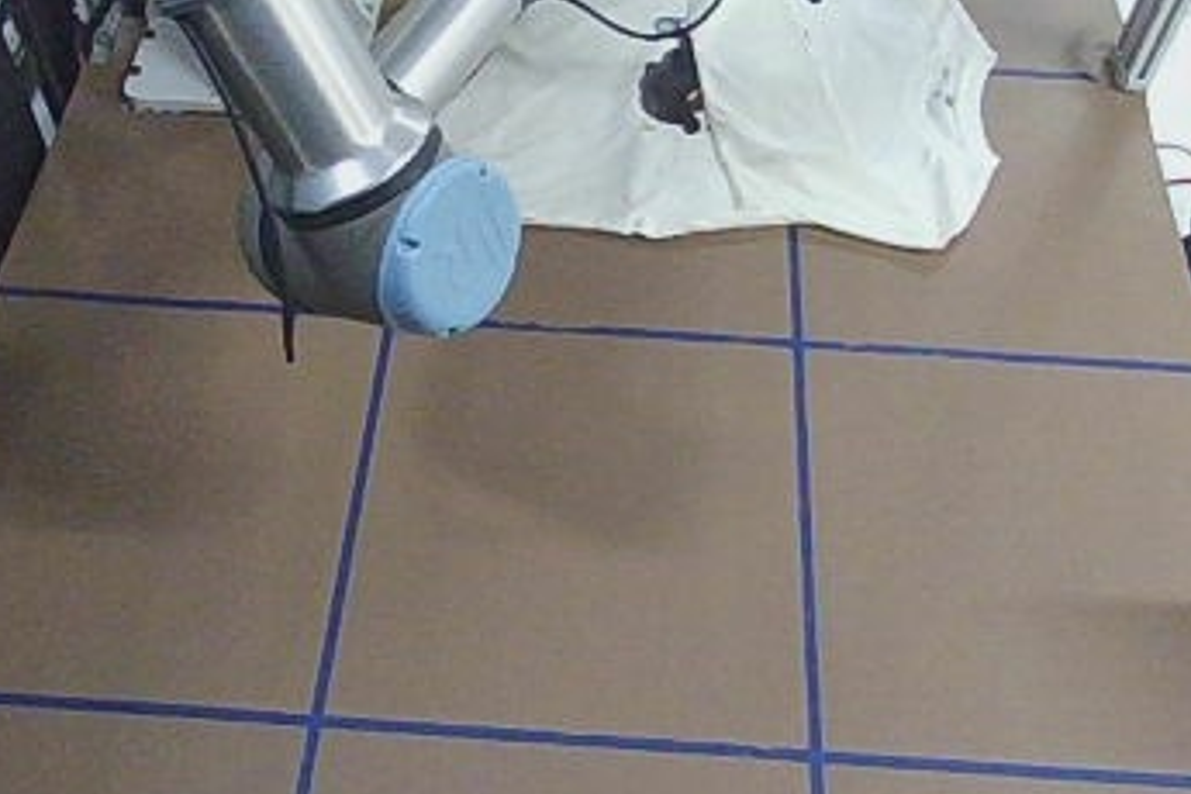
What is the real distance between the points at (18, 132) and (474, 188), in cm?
82.2
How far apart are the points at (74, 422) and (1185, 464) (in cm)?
102.1
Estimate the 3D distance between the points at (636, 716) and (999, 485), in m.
0.396
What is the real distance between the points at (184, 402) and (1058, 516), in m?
0.804
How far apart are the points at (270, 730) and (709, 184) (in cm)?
71.5
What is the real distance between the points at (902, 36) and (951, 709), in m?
0.812
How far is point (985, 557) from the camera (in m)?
1.109
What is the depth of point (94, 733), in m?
1.014
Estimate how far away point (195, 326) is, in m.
1.250
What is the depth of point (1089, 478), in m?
1.153
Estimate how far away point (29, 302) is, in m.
1.263
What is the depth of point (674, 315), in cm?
125.8
